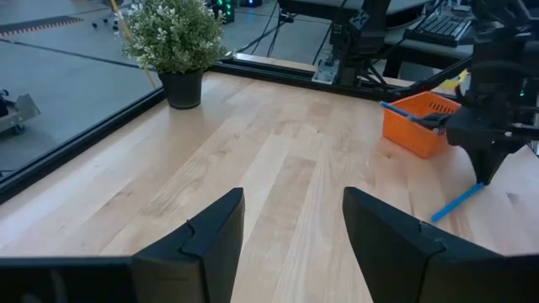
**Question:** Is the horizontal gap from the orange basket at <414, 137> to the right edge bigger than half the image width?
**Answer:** no

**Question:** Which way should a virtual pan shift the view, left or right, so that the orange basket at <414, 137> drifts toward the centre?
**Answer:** right

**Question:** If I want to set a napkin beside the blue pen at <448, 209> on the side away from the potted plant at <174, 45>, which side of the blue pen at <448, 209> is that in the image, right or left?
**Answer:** right

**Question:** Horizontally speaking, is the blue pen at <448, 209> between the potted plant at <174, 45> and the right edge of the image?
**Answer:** yes

